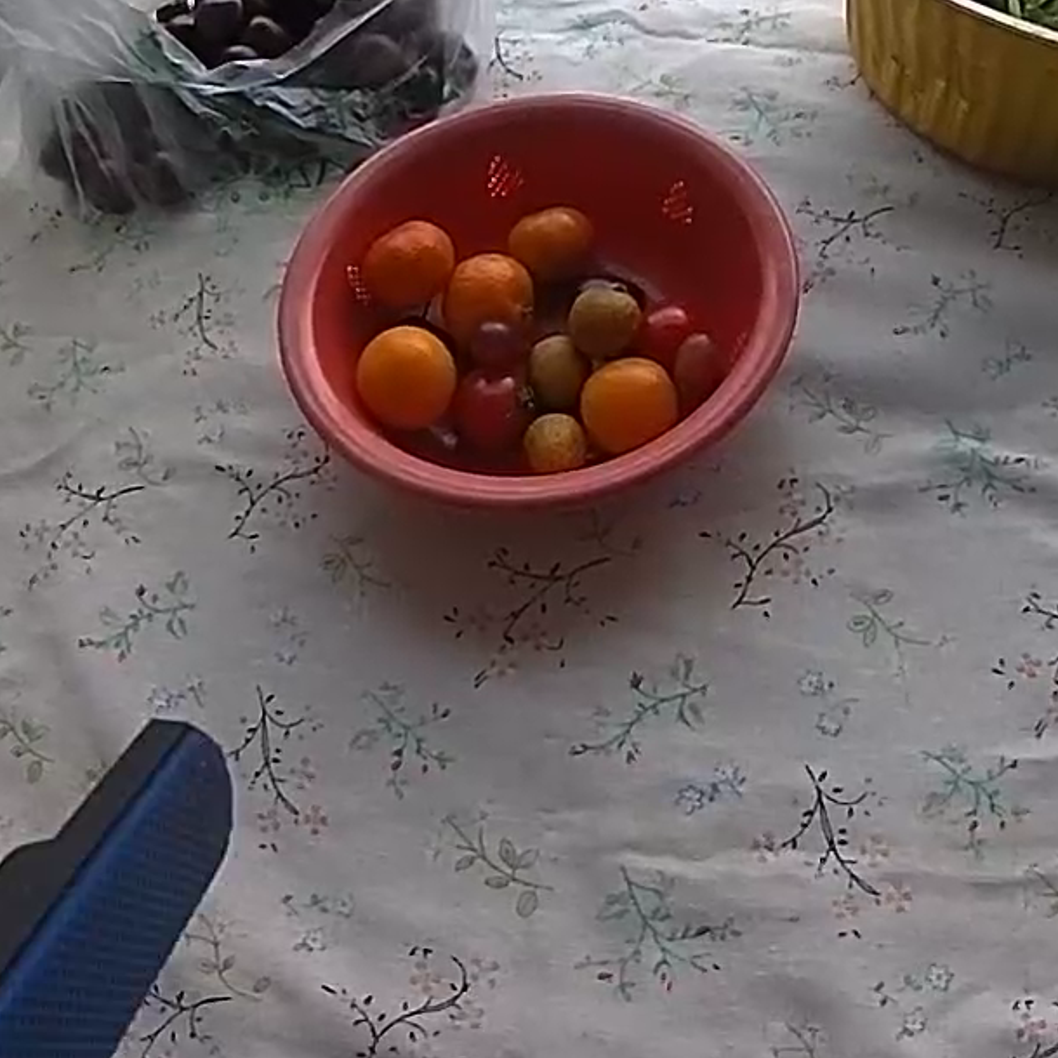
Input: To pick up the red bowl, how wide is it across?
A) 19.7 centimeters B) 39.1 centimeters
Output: A
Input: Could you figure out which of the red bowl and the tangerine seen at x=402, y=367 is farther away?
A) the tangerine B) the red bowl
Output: B
